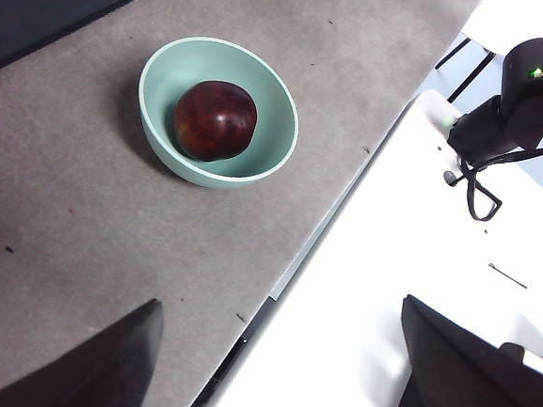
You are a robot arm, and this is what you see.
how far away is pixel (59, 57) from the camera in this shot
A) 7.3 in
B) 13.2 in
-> B
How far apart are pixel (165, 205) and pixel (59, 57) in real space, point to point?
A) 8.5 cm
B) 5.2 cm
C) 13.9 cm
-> C
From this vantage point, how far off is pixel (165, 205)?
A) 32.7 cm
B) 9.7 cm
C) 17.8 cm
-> A
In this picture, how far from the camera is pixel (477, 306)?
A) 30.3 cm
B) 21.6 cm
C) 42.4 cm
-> C
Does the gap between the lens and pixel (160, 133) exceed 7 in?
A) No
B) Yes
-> B
